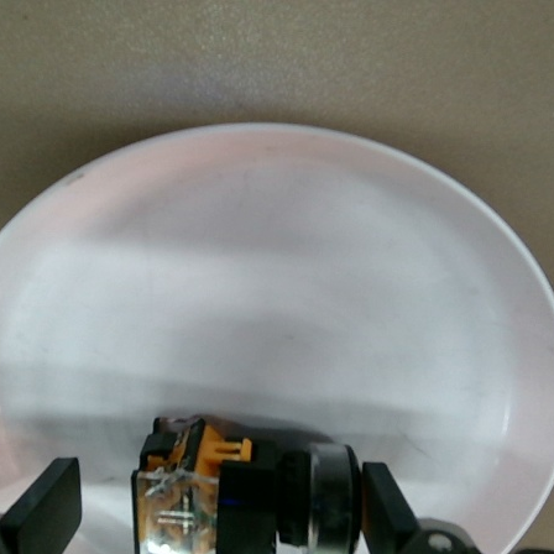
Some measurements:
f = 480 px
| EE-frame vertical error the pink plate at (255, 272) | up: 7 cm |
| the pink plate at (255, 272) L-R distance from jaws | right: 1 cm |
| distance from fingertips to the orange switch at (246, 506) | 3 cm |
